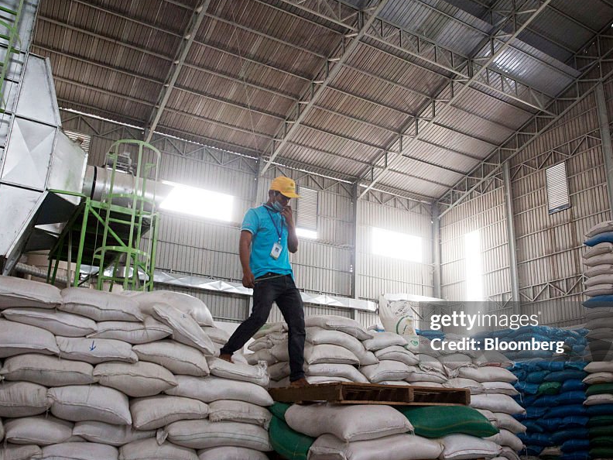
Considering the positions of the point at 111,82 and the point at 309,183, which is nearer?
the point at 111,82

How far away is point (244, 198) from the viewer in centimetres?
1792

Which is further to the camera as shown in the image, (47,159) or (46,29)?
(46,29)

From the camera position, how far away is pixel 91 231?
827cm

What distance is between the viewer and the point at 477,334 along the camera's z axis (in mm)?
8704

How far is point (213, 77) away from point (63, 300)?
12726mm

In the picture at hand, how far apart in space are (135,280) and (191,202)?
31.8 ft

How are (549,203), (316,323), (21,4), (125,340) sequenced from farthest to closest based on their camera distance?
1. (549,203)
2. (21,4)
3. (316,323)
4. (125,340)

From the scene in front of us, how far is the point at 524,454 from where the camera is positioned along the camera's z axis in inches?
279

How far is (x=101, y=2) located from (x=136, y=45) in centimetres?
135

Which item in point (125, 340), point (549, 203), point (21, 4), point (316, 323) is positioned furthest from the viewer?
point (549, 203)

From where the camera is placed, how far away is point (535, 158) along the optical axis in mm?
17902

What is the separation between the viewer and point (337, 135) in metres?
17.9

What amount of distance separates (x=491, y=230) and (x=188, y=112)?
38.0 feet

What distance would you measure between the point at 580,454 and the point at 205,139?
14.4m

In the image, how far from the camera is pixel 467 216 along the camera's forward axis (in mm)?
20224

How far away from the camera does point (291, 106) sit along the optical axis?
1660 cm

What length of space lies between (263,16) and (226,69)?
2.00 metres

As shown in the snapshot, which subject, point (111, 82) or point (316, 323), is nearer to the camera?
point (316, 323)

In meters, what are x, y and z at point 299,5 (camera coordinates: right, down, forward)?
(-0.15, -5.57, 12.99)

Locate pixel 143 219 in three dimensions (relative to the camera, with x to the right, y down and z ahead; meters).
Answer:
(-2.60, -0.16, 8.49)

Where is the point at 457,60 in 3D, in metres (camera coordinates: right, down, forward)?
(4.66, -5.20, 15.72)

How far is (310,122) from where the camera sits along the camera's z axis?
17129mm
